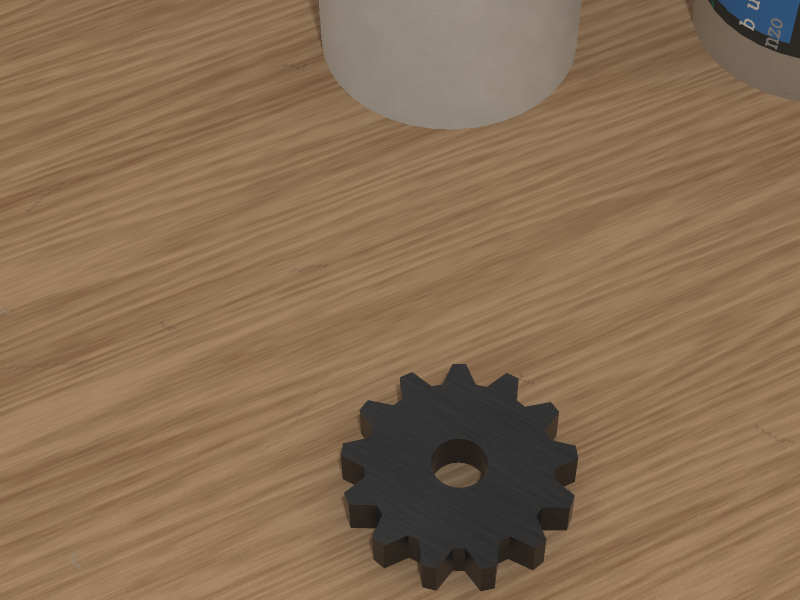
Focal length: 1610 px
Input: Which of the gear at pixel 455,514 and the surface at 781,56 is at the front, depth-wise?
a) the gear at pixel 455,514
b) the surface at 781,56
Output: a)
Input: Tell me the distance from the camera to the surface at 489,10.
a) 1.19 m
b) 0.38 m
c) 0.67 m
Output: b)
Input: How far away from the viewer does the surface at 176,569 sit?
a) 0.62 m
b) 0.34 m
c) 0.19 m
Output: b)
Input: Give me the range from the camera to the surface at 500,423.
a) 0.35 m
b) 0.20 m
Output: a)
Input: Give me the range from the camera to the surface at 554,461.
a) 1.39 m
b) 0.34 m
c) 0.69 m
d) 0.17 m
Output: b)
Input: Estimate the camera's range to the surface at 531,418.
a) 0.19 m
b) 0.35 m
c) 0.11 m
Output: b)
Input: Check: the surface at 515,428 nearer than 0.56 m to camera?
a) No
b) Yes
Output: b)
